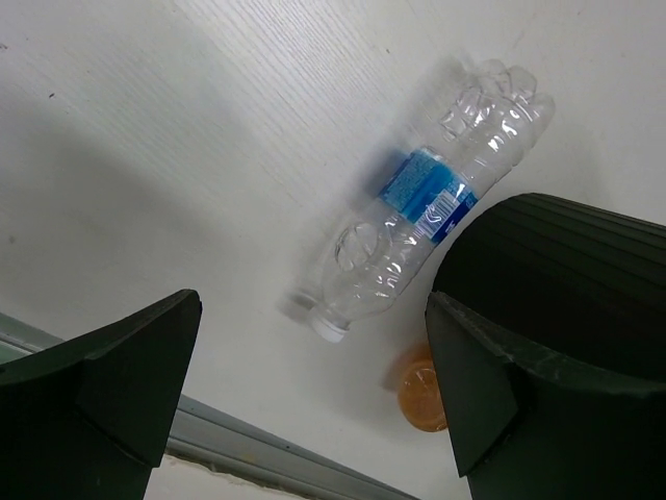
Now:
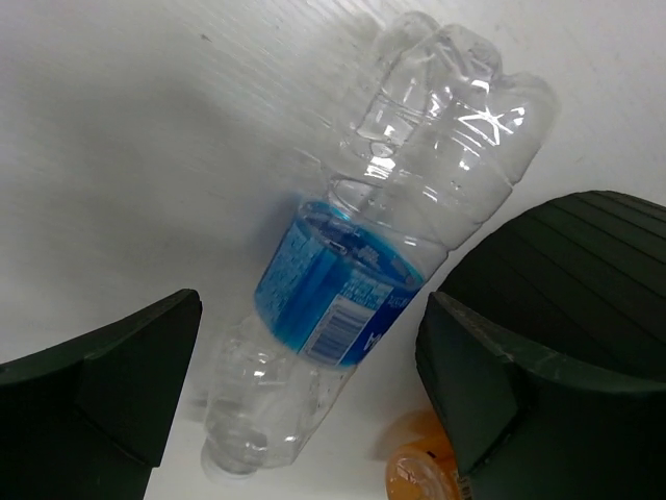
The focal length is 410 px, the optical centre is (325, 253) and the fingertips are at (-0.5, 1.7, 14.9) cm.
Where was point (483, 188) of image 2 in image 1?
[511, 151]
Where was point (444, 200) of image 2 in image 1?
[484, 163]
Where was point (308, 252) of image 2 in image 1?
[429, 165]
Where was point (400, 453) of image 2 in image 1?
[414, 368]
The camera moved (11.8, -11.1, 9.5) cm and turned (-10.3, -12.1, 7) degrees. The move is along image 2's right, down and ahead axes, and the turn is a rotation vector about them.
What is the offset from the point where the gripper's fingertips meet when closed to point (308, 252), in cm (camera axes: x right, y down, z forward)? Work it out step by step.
Same point in image 1: (429, 165)
Lens distortion: small
Corrected for the turn = (429, 165) rotated by (10.3, 12.1, -7) degrees = (520, 53)
Disparity in x = 520 − 308 = 212 px
Pixels from centre = 520 − 325 = 195 px
Depth = (focal length × move right − pixels from centre × move ahead) ÷ disparity = (410 × 11.8 − 195 × 9.5) ÷ 212 = (4838 − 1852.5) ÷ 212 = 2985.5 ÷ 212 = 14.1 cm
Right of the camera = (x − centre x) × depth ÷ focal length = (308 − 325) × 14.1 ÷ 410 = -0.6 cm
Down from the camera = (y − centre y) × depth ÷ focal length = (252 − 253) × 14.1 ÷ 410 = 0.0 cm
From the fingertips = (right, down, depth) − fingertips = (-0.6, 0.0, 14.1) − (-0.5, 1.7, 14.9) = (-0.1, -1.7, -0.8) cm
Would the fingertips close on that exact spot? maybe
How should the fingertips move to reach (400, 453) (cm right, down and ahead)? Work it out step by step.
Same point in image 1: (414, 368)
Lens distortion: small
Corrected for the turn = (414, 368) rotated by (10.3, 12.1, -7) degrees = (516, 279)
Disparity in y = 279 − 453 = -174 px
Pixels from centre = 279 − 253 = 26 px
Depth = (focal length × move down − pixels from centre × move ahead) ÷ disparity = (410 × (-11.1) − 26 × 9.5) ÷ (-174) = (-4551 − 247) ÷ (-174) = -4798 ÷ (-174) = 27.6 cm
Right of the camera = (x − centre x) × depth ÷ focal length = (400 − 325) × 27.6 ÷ 410 = 5.0 cm
Down from the camera = (y − centre y) × depth ÷ focal length = (453 − 253) × 27.6 ÷ 410 = 13.5 cm
From the fingertips = (right, down, depth) − fingertips = (5.0, 13.5, 27.6) − (-0.5, 1.7, 14.9) = (5.5, 11.8, 12.7) cm
Would the fingertips close on that exact spot? no
